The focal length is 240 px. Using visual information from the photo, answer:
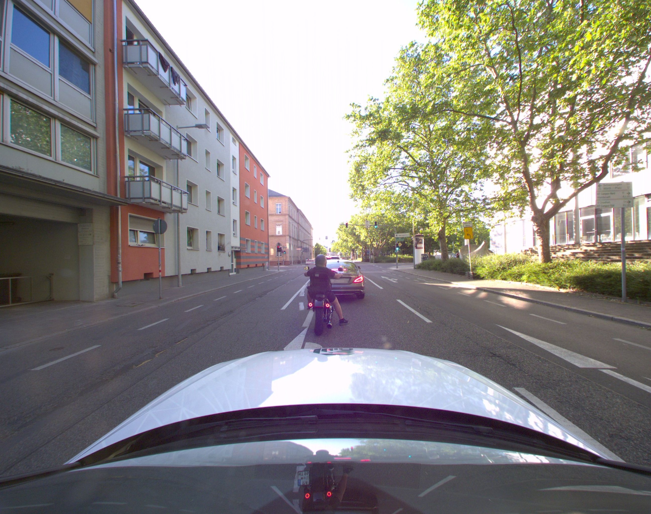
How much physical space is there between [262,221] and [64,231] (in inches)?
833

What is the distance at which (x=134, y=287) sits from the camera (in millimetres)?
10599

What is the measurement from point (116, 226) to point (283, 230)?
3932 centimetres

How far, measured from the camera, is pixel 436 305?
756 cm

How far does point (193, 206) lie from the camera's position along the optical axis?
48.8 ft

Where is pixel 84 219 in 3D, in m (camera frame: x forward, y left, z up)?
(8.91, 8.98, 1.30)

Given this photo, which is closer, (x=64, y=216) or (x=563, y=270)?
(x=64, y=216)

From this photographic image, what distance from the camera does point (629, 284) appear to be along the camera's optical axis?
7240mm

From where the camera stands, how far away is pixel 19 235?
9.08m

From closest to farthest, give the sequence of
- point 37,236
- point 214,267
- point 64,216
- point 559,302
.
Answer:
1. point 559,302
2. point 64,216
3. point 37,236
4. point 214,267

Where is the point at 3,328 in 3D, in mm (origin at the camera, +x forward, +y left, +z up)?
(5687, 7619, -1683)

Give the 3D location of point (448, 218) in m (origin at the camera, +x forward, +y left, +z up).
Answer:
(25.13, -12.21, 3.72)

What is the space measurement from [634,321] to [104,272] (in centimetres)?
1589

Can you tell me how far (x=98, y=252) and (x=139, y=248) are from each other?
1.67 meters

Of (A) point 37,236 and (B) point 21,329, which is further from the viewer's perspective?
(A) point 37,236

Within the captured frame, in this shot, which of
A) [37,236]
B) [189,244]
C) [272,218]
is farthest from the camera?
[272,218]

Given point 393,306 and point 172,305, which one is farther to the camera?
point 172,305

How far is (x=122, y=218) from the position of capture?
991 cm

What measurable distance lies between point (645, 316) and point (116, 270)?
1625cm

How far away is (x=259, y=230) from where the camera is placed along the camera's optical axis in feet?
92.6

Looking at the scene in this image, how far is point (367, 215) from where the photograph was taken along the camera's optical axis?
173 ft

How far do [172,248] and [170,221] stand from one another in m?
1.40

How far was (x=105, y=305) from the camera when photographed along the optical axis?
8460 mm
